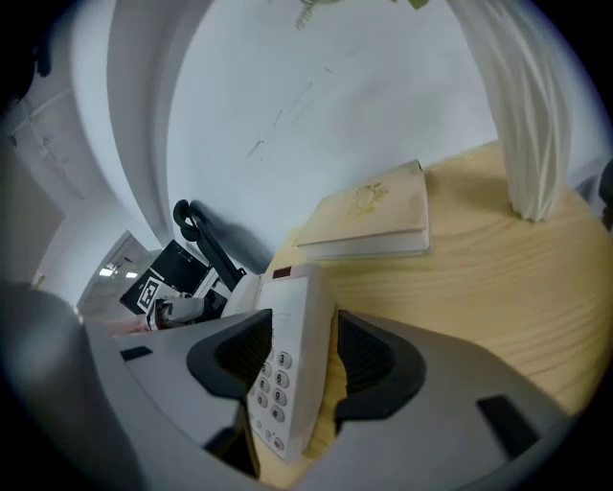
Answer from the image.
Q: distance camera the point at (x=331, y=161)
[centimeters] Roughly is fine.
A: Roughly 28 cm.
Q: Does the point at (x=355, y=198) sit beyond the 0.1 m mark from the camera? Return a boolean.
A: True
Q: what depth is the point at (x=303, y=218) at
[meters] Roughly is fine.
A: Roughly 0.44 m.
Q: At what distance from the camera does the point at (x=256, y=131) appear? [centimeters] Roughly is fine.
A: Roughly 28 cm.
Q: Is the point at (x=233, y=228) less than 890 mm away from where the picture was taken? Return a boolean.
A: True
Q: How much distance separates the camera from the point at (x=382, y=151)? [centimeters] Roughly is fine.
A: Roughly 22 cm.
